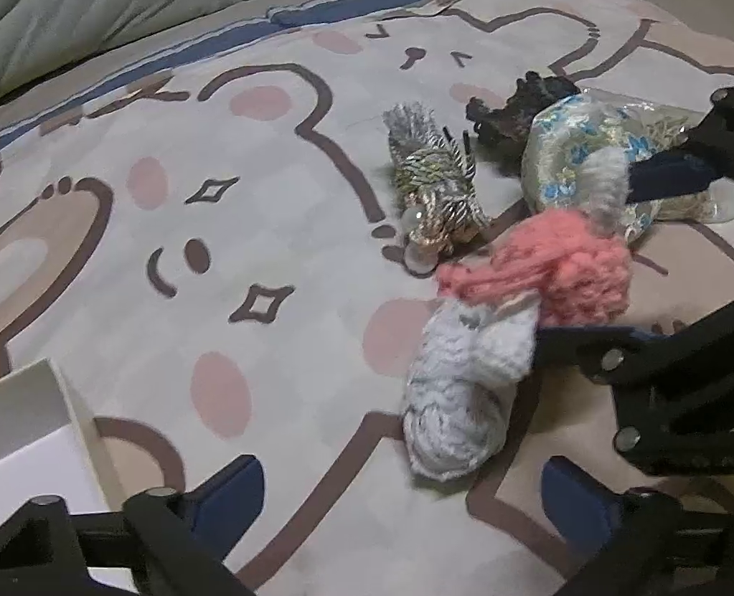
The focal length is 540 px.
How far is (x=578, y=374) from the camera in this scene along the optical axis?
24.9 cm

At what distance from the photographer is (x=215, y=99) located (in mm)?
386

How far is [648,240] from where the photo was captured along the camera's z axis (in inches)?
11.84

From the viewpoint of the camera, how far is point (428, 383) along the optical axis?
219 mm

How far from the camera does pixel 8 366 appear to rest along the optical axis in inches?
10.53

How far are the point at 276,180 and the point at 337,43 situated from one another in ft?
0.571

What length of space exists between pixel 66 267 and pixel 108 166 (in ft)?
0.282

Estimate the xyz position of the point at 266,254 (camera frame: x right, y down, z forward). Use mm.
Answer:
(-57, -25, 301)

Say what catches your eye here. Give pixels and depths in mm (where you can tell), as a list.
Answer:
- black ruffled scrunchie (513, 107): 319 mm
- tasselled cord ornament (438, 190)
- brocade pouch (577, 139): 275 mm
- bedsheet (190, 190): 334 mm

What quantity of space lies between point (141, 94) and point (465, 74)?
26.3 centimetres

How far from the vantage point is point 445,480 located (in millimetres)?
208

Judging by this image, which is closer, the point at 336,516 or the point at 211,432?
the point at 336,516

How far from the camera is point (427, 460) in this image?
0.680 feet

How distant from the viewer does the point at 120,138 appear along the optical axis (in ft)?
1.189

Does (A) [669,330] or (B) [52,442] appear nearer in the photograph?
(B) [52,442]

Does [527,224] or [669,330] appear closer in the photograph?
[527,224]

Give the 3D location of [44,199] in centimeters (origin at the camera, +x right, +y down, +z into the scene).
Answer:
(-23.3, -7.5, 33.7)

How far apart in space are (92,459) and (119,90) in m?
0.320
